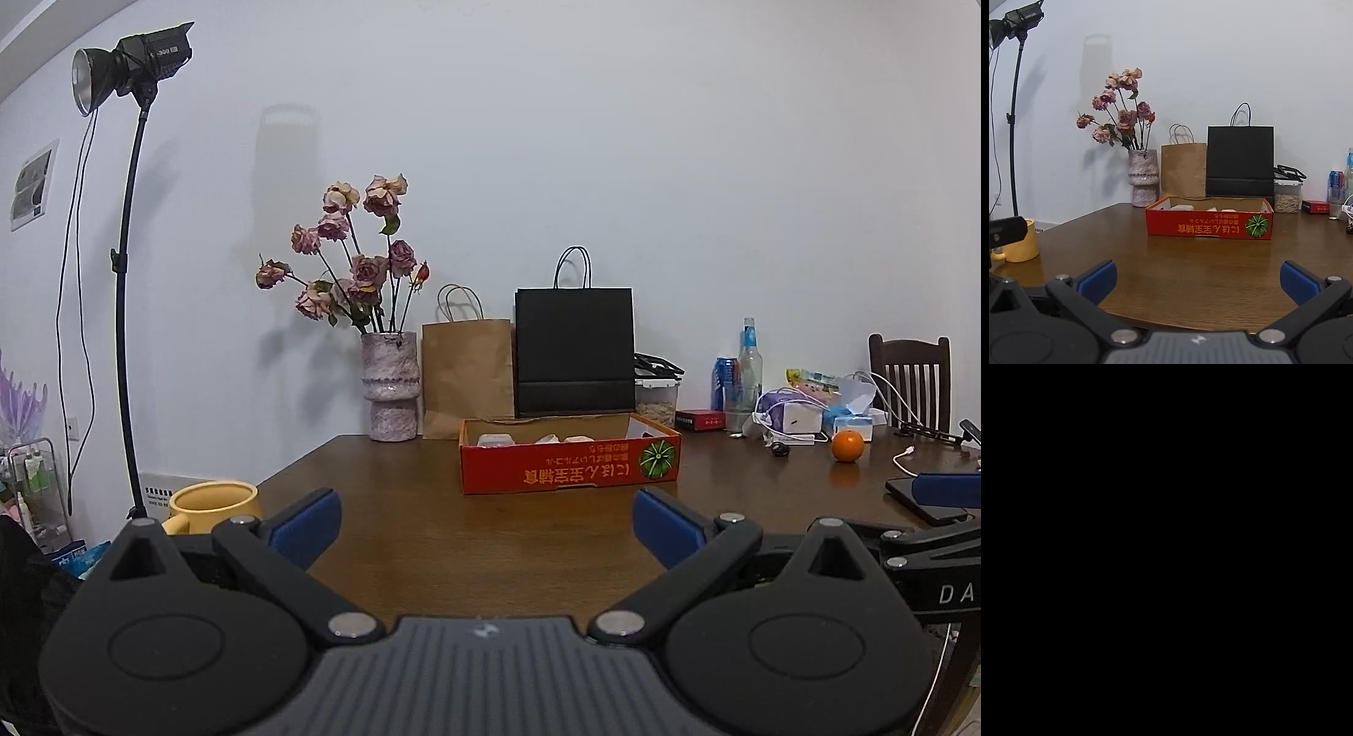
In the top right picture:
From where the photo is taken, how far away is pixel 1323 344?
1.65 inches

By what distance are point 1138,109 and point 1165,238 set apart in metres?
0.531

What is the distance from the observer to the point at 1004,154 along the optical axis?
1514 millimetres

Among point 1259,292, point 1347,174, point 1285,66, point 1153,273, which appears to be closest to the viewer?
point 1259,292

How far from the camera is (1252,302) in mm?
319

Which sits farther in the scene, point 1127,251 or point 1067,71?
point 1067,71

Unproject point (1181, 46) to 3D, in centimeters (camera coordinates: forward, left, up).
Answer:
(104.3, -3.2, 62.4)

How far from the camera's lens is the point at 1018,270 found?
1.412 feet

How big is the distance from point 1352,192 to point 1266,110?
1.592 ft

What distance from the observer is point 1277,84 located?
0.924 meters

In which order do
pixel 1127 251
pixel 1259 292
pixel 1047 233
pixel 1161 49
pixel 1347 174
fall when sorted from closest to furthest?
1. pixel 1259 292
2. pixel 1127 251
3. pixel 1047 233
4. pixel 1347 174
5. pixel 1161 49

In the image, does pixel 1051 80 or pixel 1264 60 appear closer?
pixel 1264 60

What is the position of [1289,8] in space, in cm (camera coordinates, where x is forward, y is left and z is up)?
(85.7, -50.7, 81.3)

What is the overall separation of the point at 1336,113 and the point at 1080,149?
1.235 metres

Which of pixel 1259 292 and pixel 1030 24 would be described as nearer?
pixel 1259 292

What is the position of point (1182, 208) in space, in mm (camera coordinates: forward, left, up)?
(809, -38, -83)

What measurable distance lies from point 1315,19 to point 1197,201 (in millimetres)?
981

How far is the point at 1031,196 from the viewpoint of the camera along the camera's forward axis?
1.440 m

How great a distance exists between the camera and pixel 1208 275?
41.7 cm

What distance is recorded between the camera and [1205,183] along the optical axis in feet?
3.184

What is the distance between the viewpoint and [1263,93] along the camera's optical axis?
0.949m

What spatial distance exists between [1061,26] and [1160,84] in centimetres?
87.7

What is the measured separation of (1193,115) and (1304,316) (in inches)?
41.43
